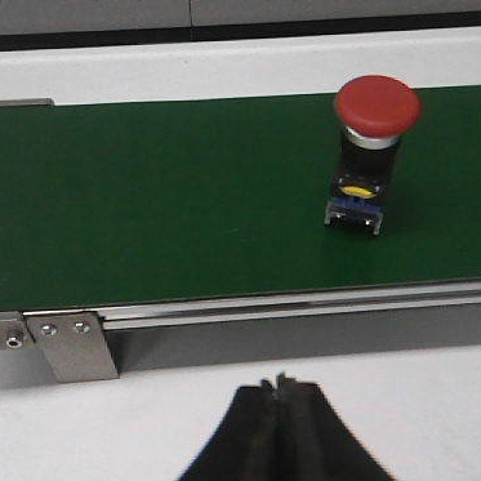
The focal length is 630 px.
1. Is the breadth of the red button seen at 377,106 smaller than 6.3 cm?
yep
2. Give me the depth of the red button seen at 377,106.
approx. 28.4 cm
